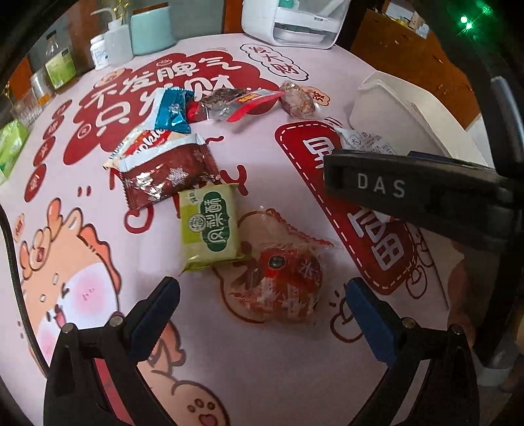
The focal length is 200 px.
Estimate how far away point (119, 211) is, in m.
0.144
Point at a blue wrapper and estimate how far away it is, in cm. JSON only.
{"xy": [172, 119], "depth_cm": 17.1}
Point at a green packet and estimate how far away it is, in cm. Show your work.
Pixel: (208, 212)
Edge pixels: (181, 230), (237, 224)
Apparent span = √((237 - 181)² + (230 - 224)²) = 56 px
Real span ≈ 3.9 cm
Depth = focal length · real span / apparent span = 200 · 3.9 / 56 = 13.9 cm
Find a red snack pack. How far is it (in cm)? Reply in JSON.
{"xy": [155, 173], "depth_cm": 14.3}
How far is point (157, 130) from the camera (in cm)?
16.5
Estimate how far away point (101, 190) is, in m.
0.148
